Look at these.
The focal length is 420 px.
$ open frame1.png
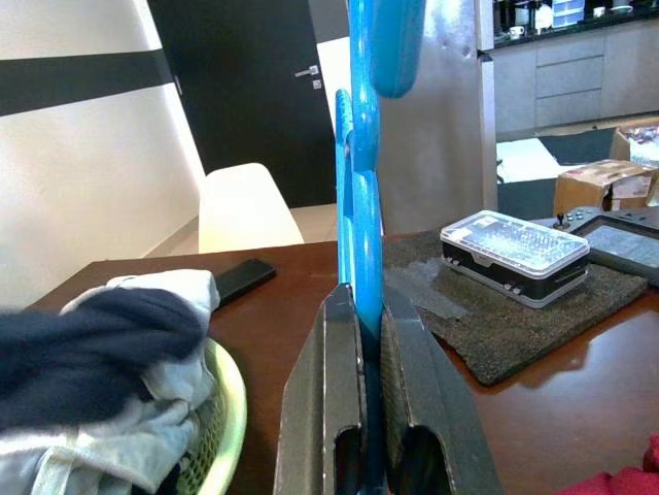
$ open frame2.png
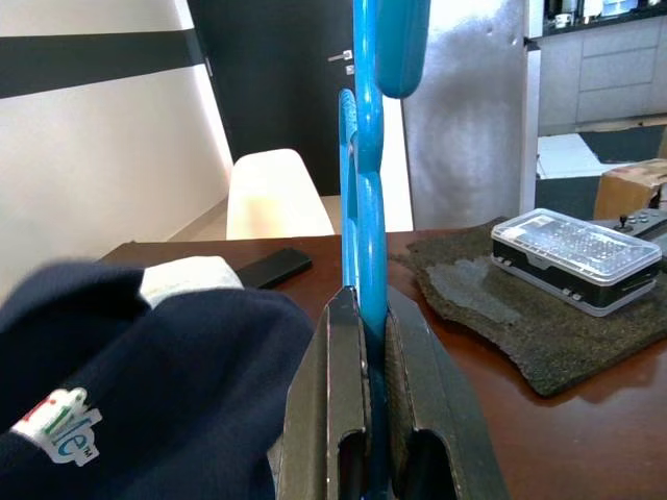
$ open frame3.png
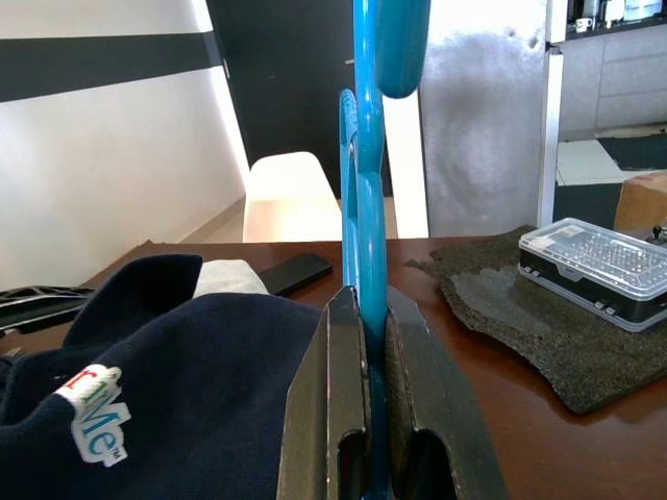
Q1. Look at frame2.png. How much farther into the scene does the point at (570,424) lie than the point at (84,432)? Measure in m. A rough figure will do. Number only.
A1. 0.14

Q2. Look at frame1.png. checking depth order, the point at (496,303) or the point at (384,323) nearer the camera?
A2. point at (384,323)

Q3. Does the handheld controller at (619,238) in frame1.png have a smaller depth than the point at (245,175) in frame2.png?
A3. Yes.

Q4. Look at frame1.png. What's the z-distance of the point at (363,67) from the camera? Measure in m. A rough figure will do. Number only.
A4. 0.10

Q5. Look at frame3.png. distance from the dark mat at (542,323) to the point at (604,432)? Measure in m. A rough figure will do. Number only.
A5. 0.12

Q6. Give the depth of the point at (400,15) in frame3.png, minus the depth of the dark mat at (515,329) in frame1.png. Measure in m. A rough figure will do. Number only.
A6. -0.33

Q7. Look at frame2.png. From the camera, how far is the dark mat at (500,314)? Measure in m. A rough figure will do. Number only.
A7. 0.42

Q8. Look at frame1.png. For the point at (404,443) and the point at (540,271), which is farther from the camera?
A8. point at (540,271)

